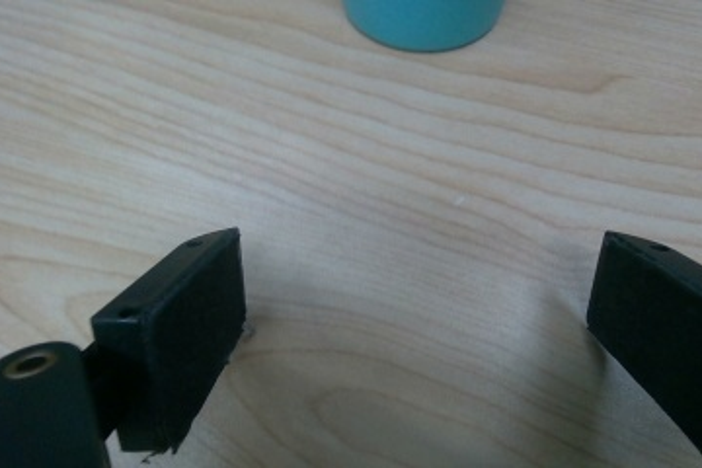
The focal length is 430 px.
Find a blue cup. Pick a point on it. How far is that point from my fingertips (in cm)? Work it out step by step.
Where the fingertips would meet: at (407, 258), depth ≈ 11.2 cm
Blue cup: at (412, 24), depth ≈ 13.6 cm
Forward = object depth - fingertip depth = 13.6 - 11.2 = 2.4 cm
Right of the fingertips ≈ 0.4 cm
Down from the fingertips ≈ -7.4 cm
Straight-line distance = √(forward² + right² + down²) = √(2.4² + 0.4² + (-7.4)²) = 7.8 cm
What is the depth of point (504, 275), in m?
0.106
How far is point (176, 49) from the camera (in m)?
0.147
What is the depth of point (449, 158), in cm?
12.3
